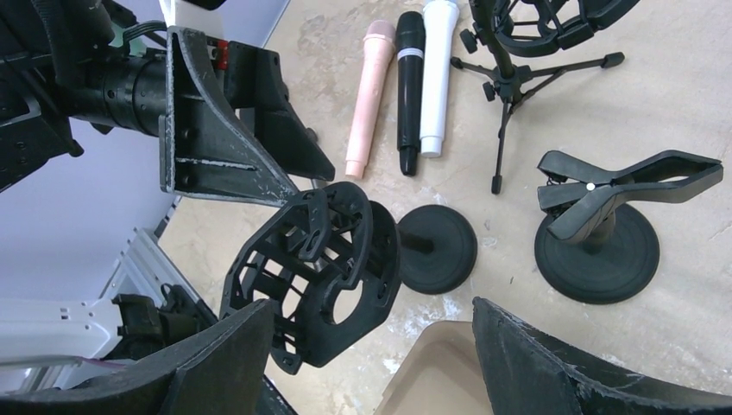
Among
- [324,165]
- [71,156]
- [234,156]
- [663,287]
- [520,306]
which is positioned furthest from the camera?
[71,156]

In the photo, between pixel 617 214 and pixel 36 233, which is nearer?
pixel 617 214

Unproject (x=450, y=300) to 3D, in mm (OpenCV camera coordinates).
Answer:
(91, 103, 442)

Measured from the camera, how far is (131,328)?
50.8cm

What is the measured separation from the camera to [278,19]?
0.660 metres

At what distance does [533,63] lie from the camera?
1.424 feet

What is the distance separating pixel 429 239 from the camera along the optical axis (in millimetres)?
452

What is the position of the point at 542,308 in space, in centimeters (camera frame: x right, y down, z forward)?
(17.9, 10.1, 39.4)

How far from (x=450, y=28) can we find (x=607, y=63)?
183mm

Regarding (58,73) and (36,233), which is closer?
(58,73)

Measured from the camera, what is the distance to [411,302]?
466mm

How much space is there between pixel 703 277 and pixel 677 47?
226mm

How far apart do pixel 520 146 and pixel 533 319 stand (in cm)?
19.2

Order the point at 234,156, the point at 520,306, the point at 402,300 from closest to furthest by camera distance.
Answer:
the point at 234,156 < the point at 520,306 < the point at 402,300

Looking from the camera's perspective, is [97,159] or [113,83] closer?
[113,83]

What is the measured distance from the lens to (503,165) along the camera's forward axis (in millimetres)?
435

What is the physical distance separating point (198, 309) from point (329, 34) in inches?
19.64

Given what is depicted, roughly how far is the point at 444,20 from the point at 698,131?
29.5 cm

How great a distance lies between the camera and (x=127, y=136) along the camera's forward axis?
0.713 metres

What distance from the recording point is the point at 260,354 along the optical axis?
0.412ft

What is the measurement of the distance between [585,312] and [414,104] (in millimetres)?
304

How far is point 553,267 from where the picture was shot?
1.263ft

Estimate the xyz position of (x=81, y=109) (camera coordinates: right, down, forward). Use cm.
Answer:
(-18.6, -6.6, 23.6)
